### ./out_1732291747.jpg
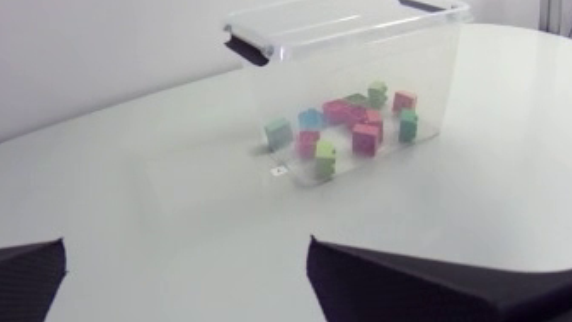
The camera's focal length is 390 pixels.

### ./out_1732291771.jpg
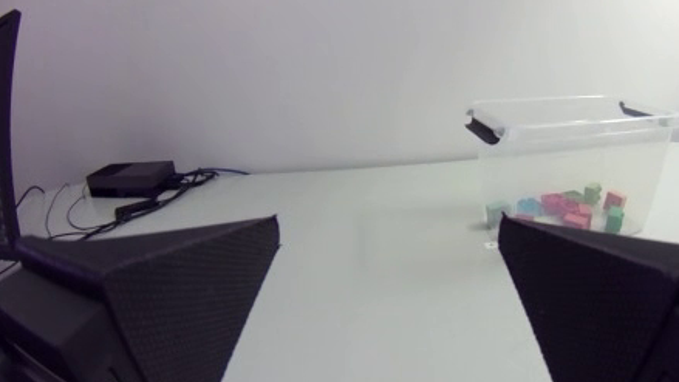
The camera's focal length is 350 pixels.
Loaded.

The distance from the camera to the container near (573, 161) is 32.3 centimetres.
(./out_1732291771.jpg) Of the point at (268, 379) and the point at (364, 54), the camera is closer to the point at (268, 379).
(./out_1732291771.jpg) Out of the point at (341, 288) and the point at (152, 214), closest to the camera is the point at (341, 288).
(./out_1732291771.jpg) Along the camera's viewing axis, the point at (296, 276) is 44.0 centimetres out.
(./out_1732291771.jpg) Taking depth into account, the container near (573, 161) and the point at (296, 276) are 35.9 centimetres apart.
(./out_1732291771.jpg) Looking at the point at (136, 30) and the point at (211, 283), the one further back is the point at (136, 30).
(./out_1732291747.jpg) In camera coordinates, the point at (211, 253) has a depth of 37.5 centimetres.
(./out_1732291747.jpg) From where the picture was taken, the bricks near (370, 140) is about 45.7 centimetres away.
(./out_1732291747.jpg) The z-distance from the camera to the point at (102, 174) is 50.5 centimetres.
